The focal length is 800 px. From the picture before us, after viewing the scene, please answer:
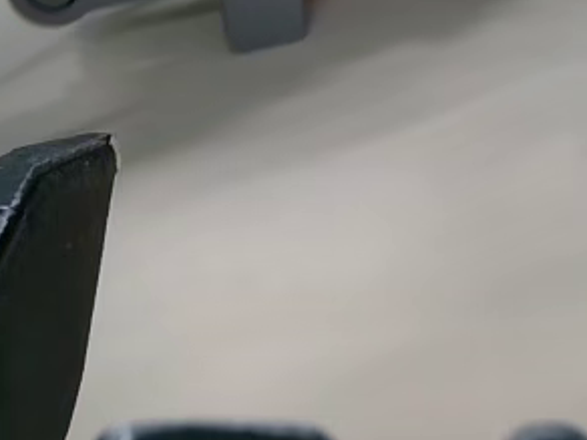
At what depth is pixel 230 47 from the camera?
0.383m

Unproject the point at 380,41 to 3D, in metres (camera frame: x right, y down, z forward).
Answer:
(0.044, -0.090, 0.389)

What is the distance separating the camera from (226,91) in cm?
36.9

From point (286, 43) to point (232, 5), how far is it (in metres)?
0.036

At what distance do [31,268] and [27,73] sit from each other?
33.9cm

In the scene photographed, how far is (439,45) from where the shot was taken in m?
0.385

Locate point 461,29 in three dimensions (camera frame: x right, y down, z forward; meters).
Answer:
(0.085, -0.097, 0.394)

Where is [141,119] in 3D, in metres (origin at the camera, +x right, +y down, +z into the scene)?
(-0.068, -0.046, 0.359)

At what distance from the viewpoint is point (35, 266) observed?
0.239 ft

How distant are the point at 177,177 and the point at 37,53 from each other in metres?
0.121

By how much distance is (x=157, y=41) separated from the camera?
0.397 meters

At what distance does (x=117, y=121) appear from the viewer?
1.179 ft

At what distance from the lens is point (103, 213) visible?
0.099 m

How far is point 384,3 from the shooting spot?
411 millimetres

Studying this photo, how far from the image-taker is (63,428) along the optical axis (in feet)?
0.266
